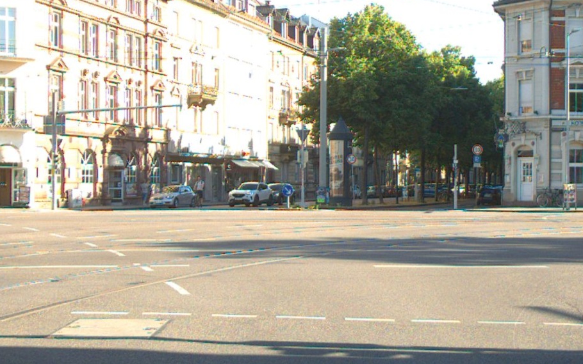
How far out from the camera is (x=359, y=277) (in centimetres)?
1484

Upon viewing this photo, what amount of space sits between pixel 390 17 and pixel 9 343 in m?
62.5

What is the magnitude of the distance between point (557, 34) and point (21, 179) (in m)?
31.2

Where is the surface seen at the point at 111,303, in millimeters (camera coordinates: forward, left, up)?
(11681, 2014, -1299)

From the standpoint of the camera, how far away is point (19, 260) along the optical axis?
17.7 m

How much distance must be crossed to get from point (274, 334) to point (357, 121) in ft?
203

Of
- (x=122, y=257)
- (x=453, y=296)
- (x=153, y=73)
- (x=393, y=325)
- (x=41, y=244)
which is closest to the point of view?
(x=393, y=325)

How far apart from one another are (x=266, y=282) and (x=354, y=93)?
174ft

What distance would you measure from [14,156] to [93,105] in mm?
9966

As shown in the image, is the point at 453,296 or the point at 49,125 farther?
the point at 49,125

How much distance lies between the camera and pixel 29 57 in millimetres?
59085

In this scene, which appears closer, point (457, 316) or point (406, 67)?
point (457, 316)

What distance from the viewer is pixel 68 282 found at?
1388 centimetres

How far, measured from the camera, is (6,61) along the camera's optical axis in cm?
5812

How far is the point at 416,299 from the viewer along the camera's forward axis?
1241 centimetres

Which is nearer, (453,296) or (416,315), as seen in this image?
(416,315)

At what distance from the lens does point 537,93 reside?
57.8m

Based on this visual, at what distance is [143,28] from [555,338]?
66051 millimetres

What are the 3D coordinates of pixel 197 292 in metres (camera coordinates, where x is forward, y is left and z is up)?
(12.64, 1.15, -1.29)

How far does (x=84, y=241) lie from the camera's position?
22861 millimetres

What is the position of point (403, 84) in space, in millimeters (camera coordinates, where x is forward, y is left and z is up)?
(68532, -7467, 6199)

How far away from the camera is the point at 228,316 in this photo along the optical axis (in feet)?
35.0

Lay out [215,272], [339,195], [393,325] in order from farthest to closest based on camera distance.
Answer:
[339,195] > [215,272] > [393,325]
